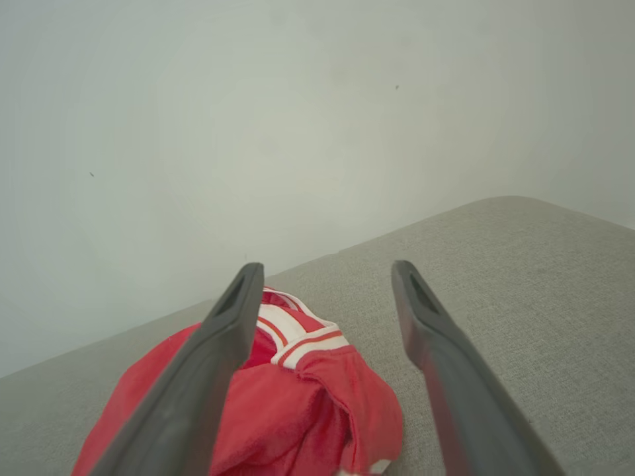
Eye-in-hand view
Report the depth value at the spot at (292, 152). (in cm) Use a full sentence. From the lens, the spot at (292, 152) is about 63.1 centimeters away.
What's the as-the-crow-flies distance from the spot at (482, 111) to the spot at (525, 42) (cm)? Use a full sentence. A straight line from the spot at (482, 111) to the spot at (525, 42) would be 13.7 centimeters long.
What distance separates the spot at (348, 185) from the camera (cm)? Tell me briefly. The depth of the spot at (348, 185) is 65.2 centimeters.
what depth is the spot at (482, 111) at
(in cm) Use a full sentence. The distance from the camera to the spot at (482, 111) is 61.8 centimeters.
